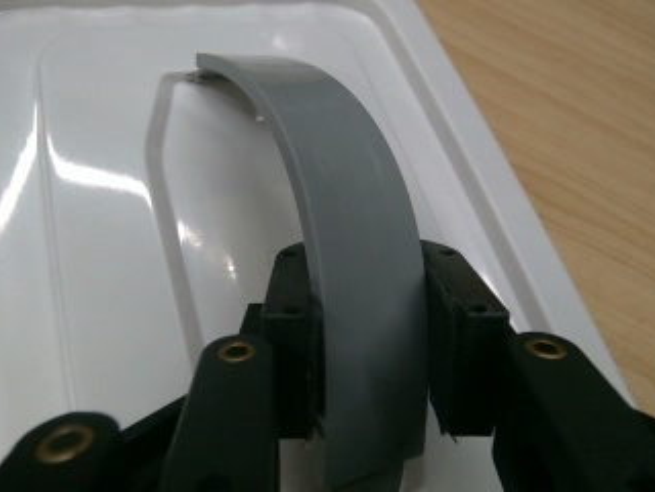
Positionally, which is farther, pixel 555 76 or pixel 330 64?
pixel 555 76

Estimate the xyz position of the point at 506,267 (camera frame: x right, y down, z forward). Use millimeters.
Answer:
(54, 7, 134)

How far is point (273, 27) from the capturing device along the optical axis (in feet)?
0.52

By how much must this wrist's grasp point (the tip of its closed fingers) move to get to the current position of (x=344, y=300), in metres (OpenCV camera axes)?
(-0.006, 0.002, -0.042)

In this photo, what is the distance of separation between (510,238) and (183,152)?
10.1cm

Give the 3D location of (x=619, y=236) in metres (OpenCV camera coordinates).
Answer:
(0.106, -0.003, 0.160)

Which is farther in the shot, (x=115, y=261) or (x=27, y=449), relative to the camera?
(x=115, y=261)

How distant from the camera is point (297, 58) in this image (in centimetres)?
15.5

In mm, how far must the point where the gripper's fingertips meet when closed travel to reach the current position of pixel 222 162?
54

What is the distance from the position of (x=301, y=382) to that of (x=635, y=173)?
17.3cm

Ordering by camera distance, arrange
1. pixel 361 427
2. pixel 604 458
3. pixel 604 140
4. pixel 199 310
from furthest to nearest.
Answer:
pixel 604 140 > pixel 199 310 > pixel 361 427 > pixel 604 458

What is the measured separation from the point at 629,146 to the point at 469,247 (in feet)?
0.33

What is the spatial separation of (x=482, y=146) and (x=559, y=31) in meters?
0.10

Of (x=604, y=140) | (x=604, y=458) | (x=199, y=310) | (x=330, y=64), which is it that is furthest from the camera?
(x=604, y=140)

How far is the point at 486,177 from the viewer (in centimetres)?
14.3

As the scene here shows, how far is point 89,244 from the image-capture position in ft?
0.38

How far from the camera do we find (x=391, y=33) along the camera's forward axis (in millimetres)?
165

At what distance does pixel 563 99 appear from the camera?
185 mm

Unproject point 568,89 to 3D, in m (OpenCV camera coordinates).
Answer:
(0.102, -0.067, 0.188)

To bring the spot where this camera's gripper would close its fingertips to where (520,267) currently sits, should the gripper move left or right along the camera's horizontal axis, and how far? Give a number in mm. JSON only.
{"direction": "right", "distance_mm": 48}

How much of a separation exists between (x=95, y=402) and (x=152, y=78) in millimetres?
92

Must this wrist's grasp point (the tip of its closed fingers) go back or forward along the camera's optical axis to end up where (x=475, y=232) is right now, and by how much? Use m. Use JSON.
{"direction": "forward", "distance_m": 0.028}

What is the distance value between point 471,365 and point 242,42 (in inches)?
5.10

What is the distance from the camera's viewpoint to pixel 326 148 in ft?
0.24

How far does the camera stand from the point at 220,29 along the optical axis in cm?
15.0

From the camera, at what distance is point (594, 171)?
171mm

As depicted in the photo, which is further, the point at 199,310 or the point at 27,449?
the point at 199,310
